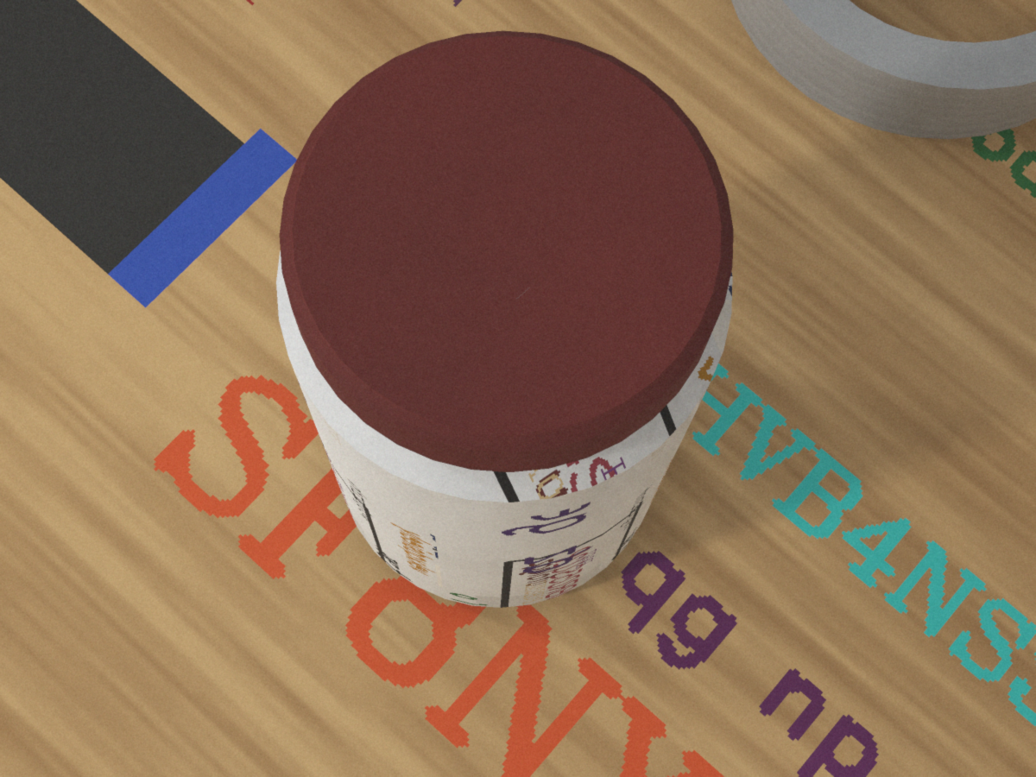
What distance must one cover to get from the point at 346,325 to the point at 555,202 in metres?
0.033

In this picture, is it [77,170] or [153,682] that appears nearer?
[153,682]

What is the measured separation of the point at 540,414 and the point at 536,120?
1.69 inches

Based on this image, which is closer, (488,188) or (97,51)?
(488,188)

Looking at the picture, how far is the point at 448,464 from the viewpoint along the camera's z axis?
0.703 feet

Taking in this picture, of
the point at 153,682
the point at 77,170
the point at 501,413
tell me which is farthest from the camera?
the point at 77,170

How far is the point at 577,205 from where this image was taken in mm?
208

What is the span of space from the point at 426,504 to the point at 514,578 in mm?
55

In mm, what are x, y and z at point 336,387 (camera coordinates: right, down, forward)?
(-25, 0, 207)

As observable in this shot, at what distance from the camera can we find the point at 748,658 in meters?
0.315

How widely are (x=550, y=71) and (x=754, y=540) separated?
140 millimetres

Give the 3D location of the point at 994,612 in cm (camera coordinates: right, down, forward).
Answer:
(10.0, 4.7, 31.9)

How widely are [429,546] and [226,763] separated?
0.080 m

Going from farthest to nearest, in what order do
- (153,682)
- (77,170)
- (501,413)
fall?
(77,170)
(153,682)
(501,413)

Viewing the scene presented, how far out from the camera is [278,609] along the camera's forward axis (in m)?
0.316

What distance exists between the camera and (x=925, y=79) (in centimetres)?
32.8

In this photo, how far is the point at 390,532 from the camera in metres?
0.268

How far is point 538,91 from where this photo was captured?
213 millimetres

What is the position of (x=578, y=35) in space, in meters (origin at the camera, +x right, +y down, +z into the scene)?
(0.014, -0.083, 0.356)

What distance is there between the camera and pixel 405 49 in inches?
13.95

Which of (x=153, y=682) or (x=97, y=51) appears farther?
(x=97, y=51)

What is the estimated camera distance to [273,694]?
311 millimetres
